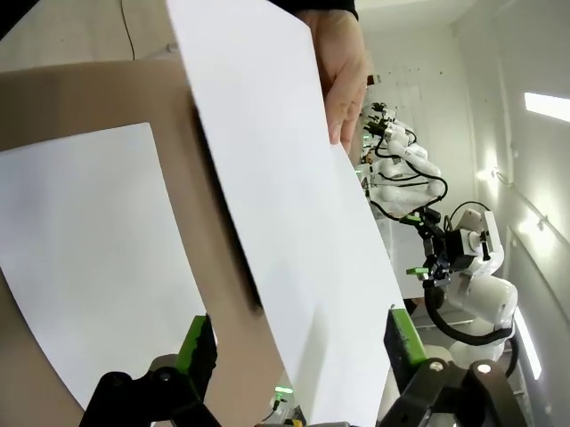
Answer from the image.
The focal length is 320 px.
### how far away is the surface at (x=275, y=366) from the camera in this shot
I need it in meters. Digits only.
0.582

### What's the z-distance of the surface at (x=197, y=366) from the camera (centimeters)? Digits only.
10.8

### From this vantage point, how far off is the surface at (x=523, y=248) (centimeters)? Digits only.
325.1

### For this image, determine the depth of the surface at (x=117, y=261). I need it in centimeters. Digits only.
27.5

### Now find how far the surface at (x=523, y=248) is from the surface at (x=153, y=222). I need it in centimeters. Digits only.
430.0

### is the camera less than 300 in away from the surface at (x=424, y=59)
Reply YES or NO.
YES

